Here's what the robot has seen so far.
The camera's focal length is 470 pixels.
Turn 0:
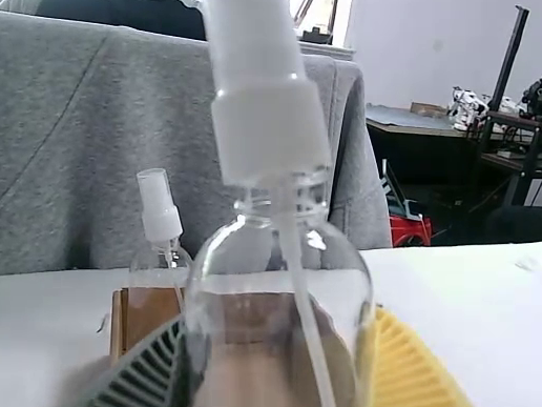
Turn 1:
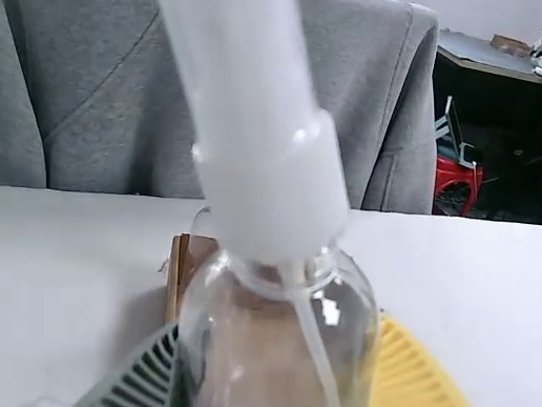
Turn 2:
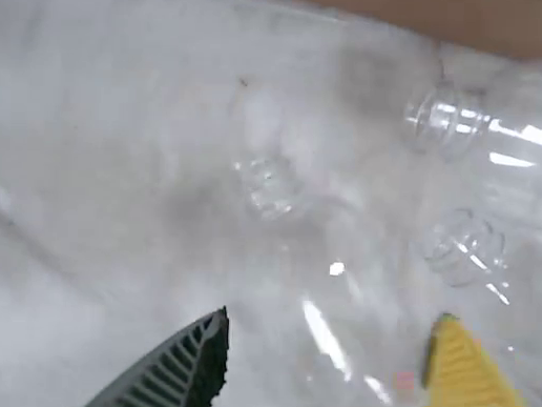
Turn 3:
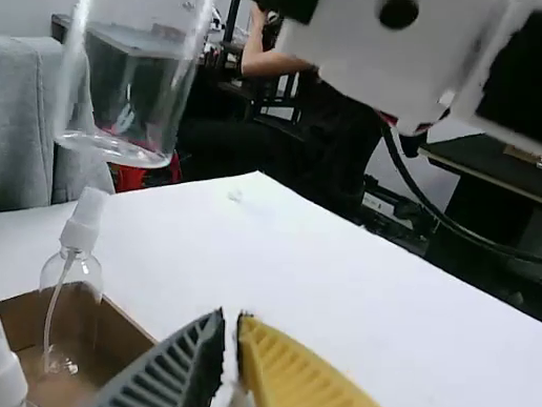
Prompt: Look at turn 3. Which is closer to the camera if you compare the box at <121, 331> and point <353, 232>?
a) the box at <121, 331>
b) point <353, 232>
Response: a)

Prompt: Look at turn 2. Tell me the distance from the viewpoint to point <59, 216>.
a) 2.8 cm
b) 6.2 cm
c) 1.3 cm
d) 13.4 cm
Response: d)

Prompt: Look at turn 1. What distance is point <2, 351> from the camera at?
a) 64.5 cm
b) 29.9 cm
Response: b)

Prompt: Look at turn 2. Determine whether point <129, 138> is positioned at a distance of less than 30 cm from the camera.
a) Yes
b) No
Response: a)

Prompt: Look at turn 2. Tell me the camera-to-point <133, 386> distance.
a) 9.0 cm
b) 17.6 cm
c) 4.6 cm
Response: a)

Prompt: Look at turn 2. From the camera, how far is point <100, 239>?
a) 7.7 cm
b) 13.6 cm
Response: b)

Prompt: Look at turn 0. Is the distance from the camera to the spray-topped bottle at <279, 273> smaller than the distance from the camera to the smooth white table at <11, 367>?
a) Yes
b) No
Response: a)

